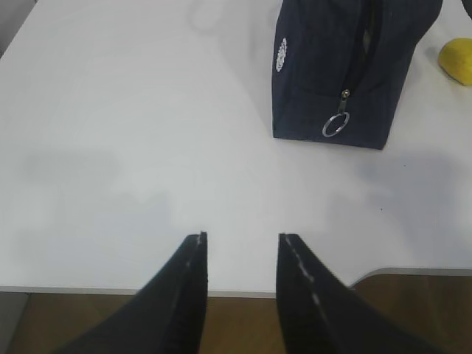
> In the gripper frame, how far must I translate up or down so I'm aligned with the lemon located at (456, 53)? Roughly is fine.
Around 5cm up, I think.
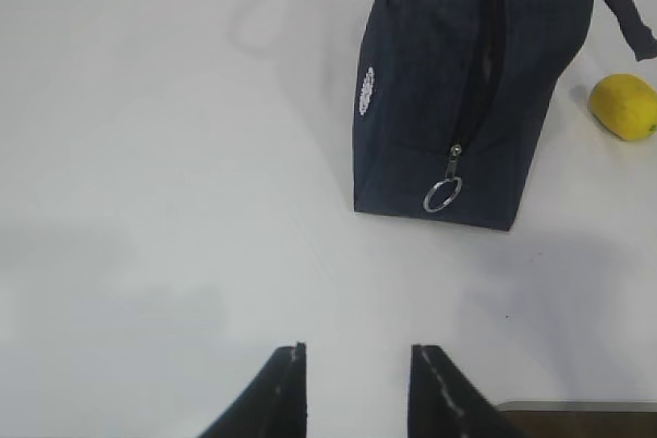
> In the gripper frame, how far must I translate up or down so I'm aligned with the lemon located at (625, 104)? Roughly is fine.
Around 3cm up, I think.
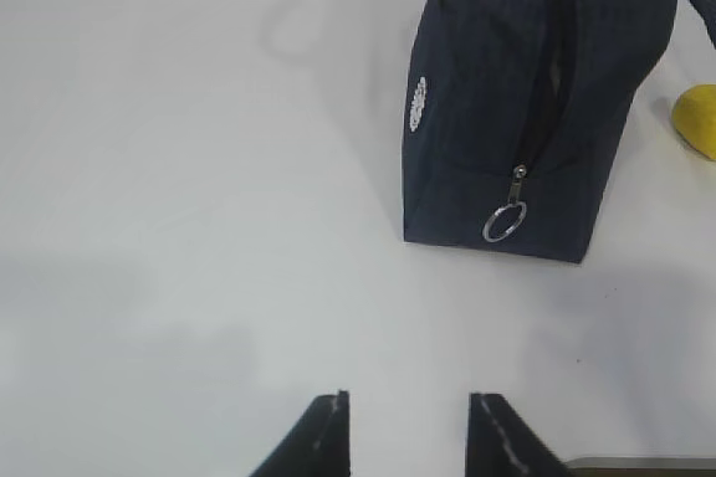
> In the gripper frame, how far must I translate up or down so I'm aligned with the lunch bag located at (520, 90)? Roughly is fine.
Around 6cm up, I think.
